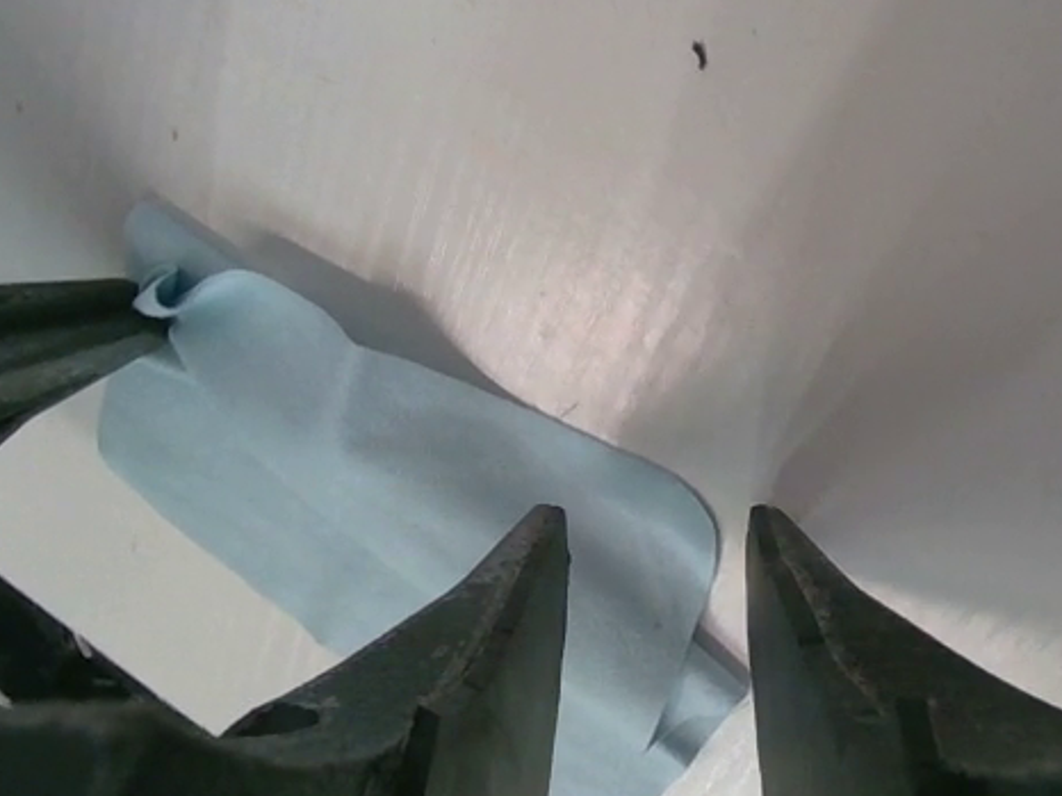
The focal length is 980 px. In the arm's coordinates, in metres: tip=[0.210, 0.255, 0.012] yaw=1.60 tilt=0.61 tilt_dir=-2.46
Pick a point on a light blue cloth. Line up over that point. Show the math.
Light blue cloth: at (347, 473)
Spot straight below the gripper: (671, 503)
Offset right in the image ≈ -0.061 m
Offset up in the image ≈ -0.006 m, ignoring height (the point only appears above the landing spot because of the viewpoint)
Image right, in the arm's axes = (cos(yaw), sin(yaw)) = (cos(1.60), sin(1.60)) = (-0.029, 1.000)
Image up, in the arm's axes = (-sin(yaw), cos(yaw)) = (-1.000, -0.029)
Move = offset right * image right + offset up * image up = -0.061 * (-0.029, 1.000) + (-0.006) * (-1.000, -0.029) = (0.008, -0.061) m
Goal = tip + move = (0.210, 0.255) + (0.008, -0.061) = (0.218, 0.194) m
Distance to move = sqrt(0.008^2 + (-0.061)^2) = 0.062 m
Lined up before the move (within 0.02 m)? 0.062 >= 0.02, so no
